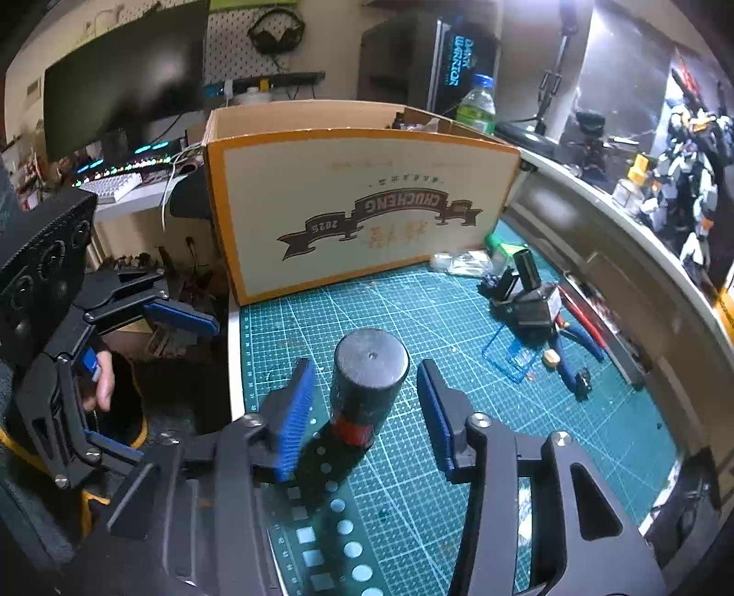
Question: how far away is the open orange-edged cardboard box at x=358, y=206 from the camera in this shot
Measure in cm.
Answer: From the viewpoint of this photo, the open orange-edged cardboard box at x=358, y=206 is 24.2 cm away.

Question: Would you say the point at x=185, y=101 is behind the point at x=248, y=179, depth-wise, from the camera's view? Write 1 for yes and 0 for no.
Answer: 1

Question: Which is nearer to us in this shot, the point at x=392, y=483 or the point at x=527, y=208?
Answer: Weighing the point at x=392, y=483 against the point at x=527, y=208 for camera distance, the nearer is the point at x=392, y=483.

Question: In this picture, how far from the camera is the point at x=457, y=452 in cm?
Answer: The point at x=457, y=452 has a depth from the camera of 7.0 cm.

